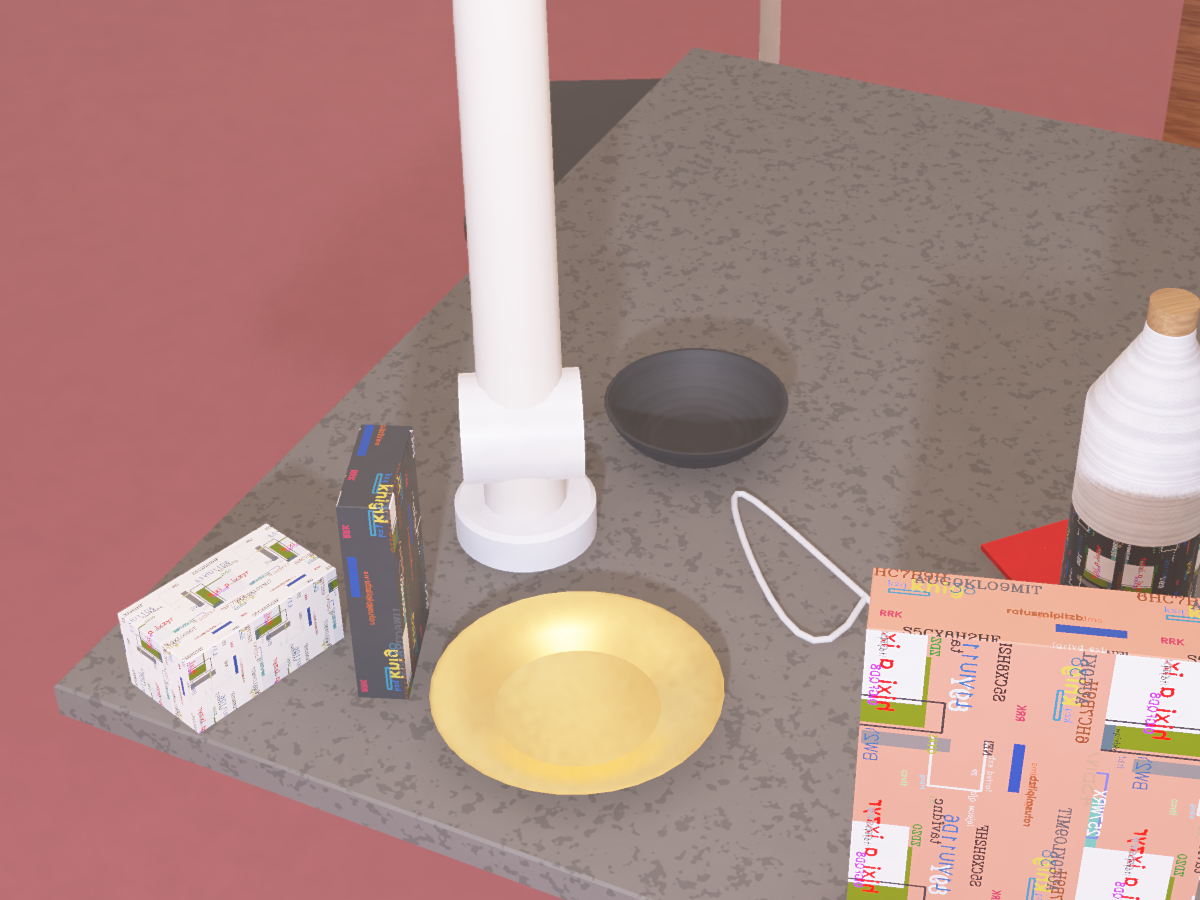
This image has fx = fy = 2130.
<question>How far off is the bowl at <696, 406> from whoever took this picture?</question>
<answer>1.74 m</answer>
<question>Camera-to-plate at <576, 692> range?</question>
<answer>1.47 m</answer>
<question>Camera-to-box at <232, 626> range?</question>
<answer>1.44 m</answer>
<question>I want to know how far the bowl at <696, 406> is from pixel <351, 527>.</question>
<answer>0.43 m</answer>
<question>How far is pixel <187, 578> from where the picture was taken?</question>
<answer>1.48 m</answer>
<question>In three-dimensional space, how far apart are pixel <1105, 788> and the plate at <576, 692>?</question>
<answer>0.42 m</answer>
